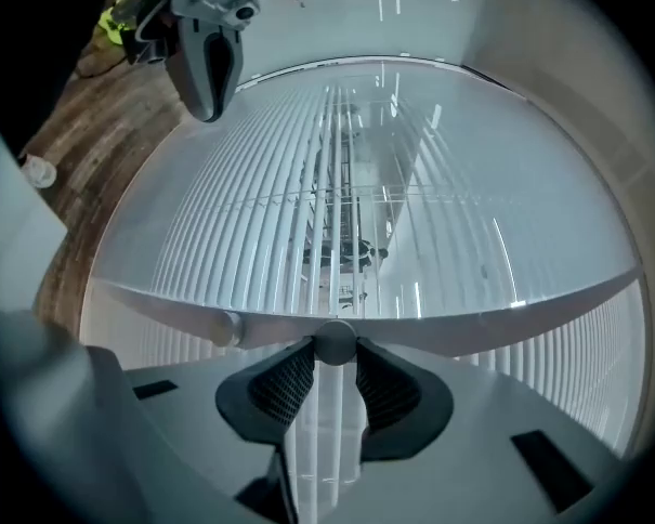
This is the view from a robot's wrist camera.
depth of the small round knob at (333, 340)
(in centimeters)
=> 11.0
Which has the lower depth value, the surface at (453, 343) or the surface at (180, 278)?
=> surface at (453, 343)
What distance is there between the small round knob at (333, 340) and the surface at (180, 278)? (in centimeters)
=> 21.3
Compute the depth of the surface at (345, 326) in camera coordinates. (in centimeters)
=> 11.0
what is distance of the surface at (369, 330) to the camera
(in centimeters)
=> 11.3
